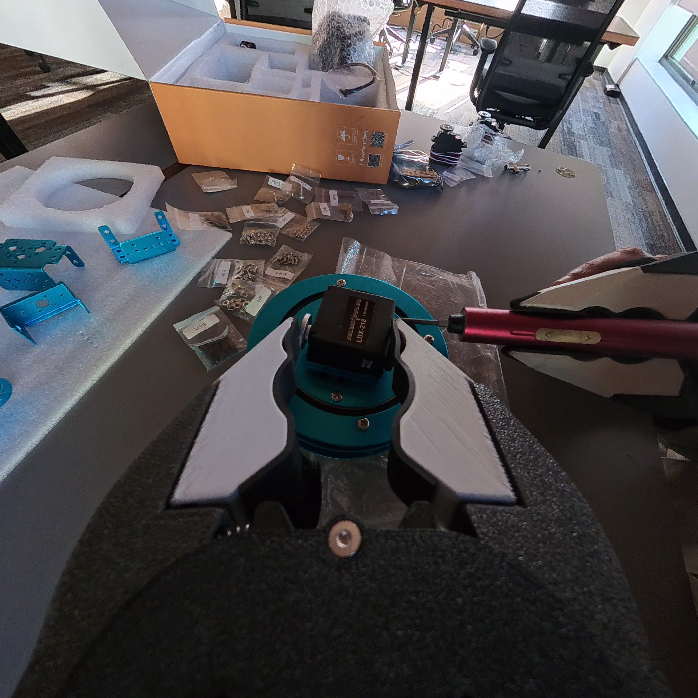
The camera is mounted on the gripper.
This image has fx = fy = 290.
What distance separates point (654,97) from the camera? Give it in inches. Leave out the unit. 111.2
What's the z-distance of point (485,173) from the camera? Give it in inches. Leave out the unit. 18.5
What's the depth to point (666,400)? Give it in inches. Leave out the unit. 6.6
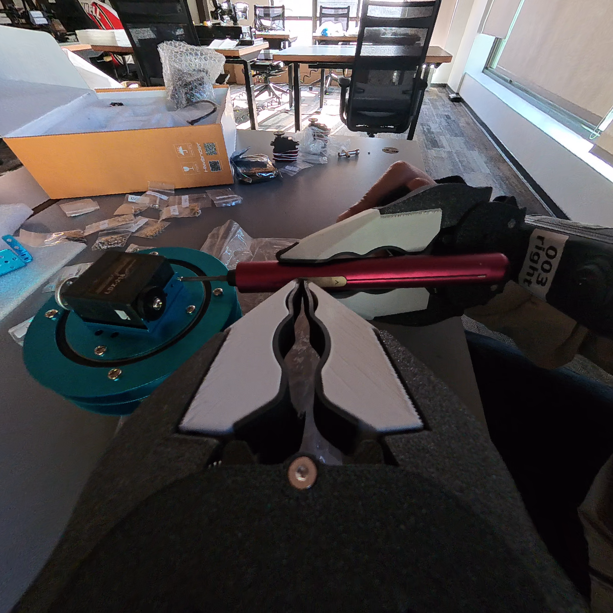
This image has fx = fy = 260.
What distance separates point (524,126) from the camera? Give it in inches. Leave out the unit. 89.8
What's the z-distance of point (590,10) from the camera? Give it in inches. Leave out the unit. 71.7
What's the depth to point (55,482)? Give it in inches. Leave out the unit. 6.4
